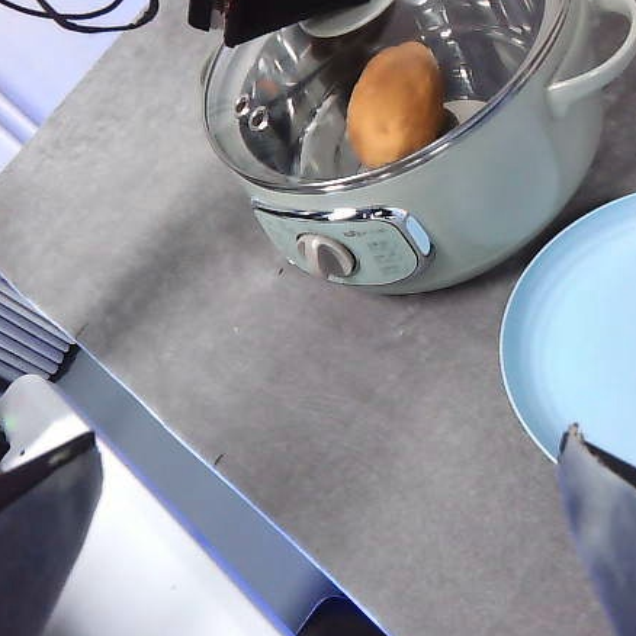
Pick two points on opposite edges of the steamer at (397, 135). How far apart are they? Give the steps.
Physical size ≈ 24.8 cm
Edges: (206, 135), (598, 135)
Apparent size = 598 - 206 = 392 px
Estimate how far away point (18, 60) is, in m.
1.336
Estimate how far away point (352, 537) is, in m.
0.405
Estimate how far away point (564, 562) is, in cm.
34.9
